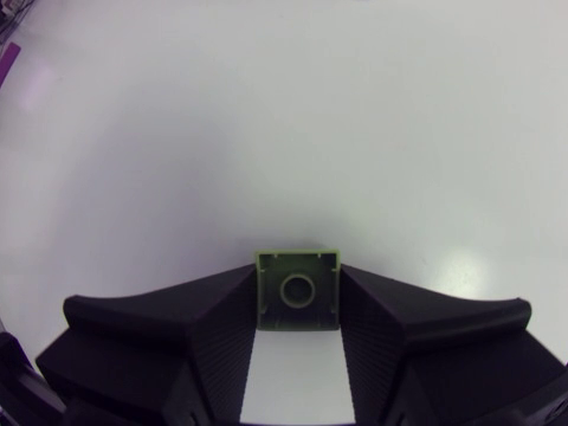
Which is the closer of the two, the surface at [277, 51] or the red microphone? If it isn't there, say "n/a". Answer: n/a
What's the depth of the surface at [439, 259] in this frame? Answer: approximately 11.3 centimetres
